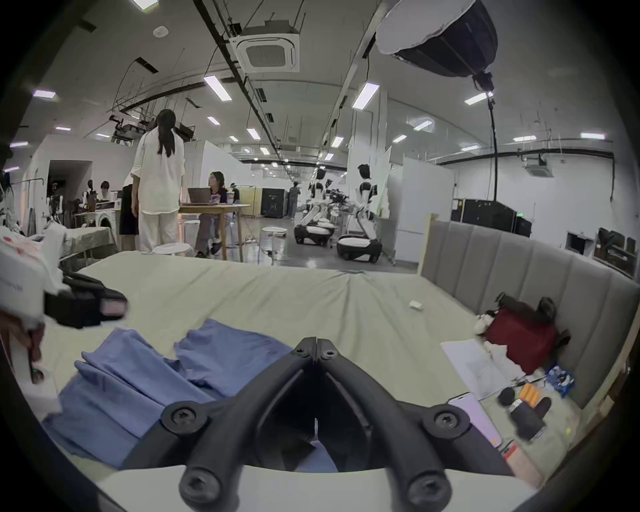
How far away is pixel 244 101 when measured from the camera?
4864 mm

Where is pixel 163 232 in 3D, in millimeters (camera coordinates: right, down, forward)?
(-1316, -195, 1228)

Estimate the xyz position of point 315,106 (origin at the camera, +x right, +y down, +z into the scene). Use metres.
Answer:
(-0.174, -5.457, 5.553)

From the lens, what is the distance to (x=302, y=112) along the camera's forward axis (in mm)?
6001

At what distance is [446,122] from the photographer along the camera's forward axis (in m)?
5.042

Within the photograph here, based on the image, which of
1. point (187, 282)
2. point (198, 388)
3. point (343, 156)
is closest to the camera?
point (198, 388)

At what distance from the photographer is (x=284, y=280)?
795 mm

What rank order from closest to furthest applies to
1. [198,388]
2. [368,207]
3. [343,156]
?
1. [198,388]
2. [368,207]
3. [343,156]

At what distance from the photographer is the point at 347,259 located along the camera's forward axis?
2.945m

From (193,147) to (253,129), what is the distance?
229.0cm

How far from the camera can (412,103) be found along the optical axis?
4.593 meters

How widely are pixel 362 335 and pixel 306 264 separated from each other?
6.975ft

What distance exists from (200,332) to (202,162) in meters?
7.107

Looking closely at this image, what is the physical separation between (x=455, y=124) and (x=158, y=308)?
347.27 inches

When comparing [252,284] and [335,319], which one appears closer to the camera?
[335,319]

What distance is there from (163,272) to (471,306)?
1359 mm

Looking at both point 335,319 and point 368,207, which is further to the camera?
point 368,207

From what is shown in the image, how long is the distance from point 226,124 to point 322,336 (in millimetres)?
8382

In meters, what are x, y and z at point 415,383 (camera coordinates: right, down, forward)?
(0.202, 0.272, 0.311)

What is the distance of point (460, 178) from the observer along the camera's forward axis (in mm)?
5812

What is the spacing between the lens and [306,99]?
523.9 cm

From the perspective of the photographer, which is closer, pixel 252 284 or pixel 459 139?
pixel 252 284

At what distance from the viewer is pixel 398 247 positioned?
116.43 inches
